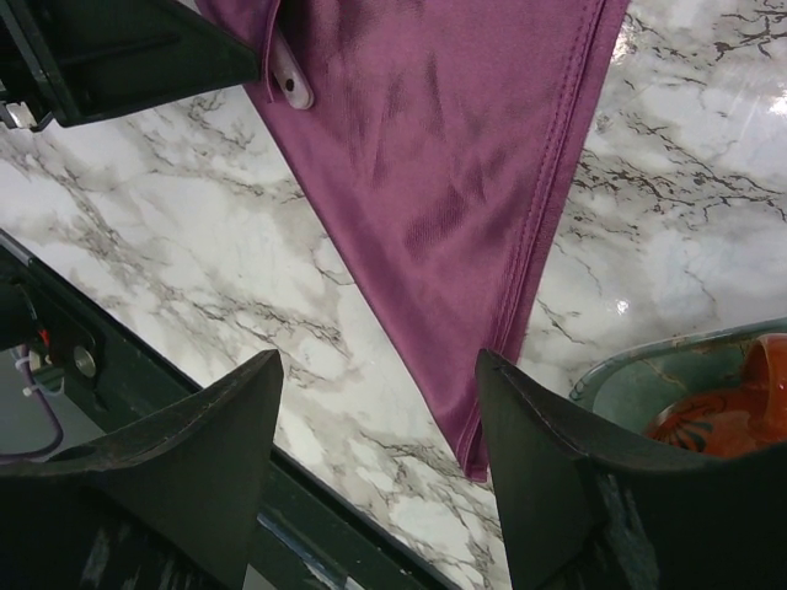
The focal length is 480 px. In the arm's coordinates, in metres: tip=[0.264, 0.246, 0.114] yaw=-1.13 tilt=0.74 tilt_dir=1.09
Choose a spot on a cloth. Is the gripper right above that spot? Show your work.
Cloth: pixel (433, 154)
Where the gripper would land: (481, 284)
Error right in the picture ≈ -0.024 m
Error up in the picture ≈ 0.059 m
Picture right, in the arm's axes = (cos(yaw), sin(yaw)) = (cos(-1.13), sin(-1.13)) = (0.427, -0.904)
Picture up, in the arm's axes = (-sin(yaw), cos(yaw)) = (0.904, 0.427)
Move = error right × picture right + error up × picture up = -0.024 × (0.427, -0.904) + 0.059 × (0.904, 0.427) = (0.043, 0.047) m
Target = tip + move = (0.264, 0.246) + (0.043, 0.047) = (0.307, 0.293) m
Length of the move = √(0.043² + 0.047²) = 0.064 m
Lined up (within 0.02 m)? 0.064 ≥ 0.02, so no
